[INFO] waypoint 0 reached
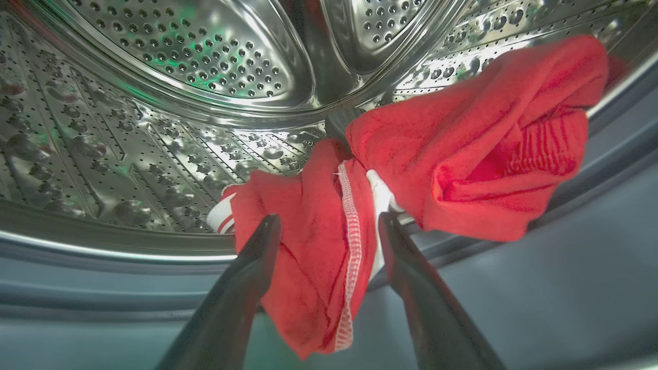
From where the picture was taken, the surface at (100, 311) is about 12 cm away.
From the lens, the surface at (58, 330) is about 11 cm away.
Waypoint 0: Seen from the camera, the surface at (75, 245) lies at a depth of 14 cm.
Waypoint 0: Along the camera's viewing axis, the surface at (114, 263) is 14 cm out.
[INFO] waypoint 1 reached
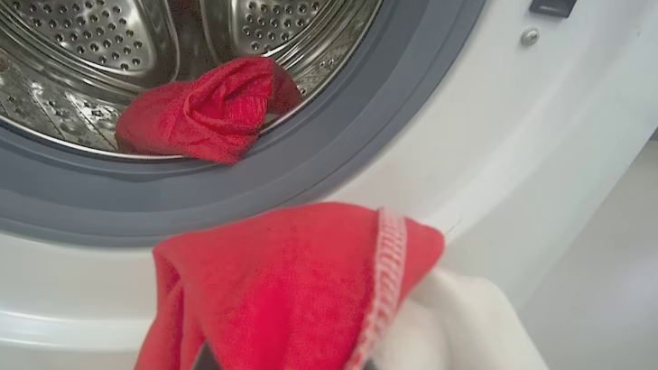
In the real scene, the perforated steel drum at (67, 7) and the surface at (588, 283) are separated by 85 cm, point to point.
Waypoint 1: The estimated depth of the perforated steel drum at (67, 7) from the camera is 45 cm.
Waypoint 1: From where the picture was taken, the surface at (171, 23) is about 49 cm away.
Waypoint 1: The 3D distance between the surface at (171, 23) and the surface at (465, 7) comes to 38 cm.
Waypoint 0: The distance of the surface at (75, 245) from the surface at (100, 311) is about 4 cm.
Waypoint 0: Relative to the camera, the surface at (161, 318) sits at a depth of 14 cm.
